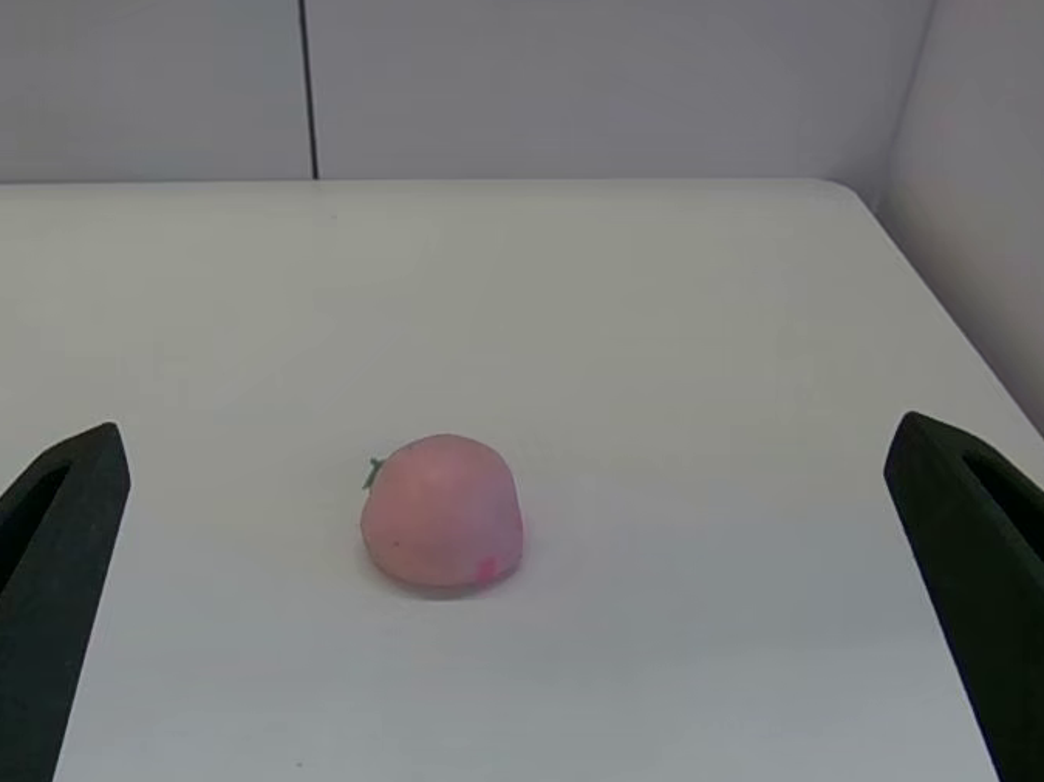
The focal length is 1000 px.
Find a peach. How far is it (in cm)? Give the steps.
Position in the image: (443, 512)
Opposite edges: (422, 437), (457, 596)
Apparent span = sqrt((457 - 422)^2 + (596 - 437)^2) = 163 px
True span ≈ 5.8 cm
Distance = focal length * true span / apparent span = 1000 * 5.8 / 163 = 35.6 cm
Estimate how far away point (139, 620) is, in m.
0.36
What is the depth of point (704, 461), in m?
0.42
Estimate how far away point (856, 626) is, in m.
0.35
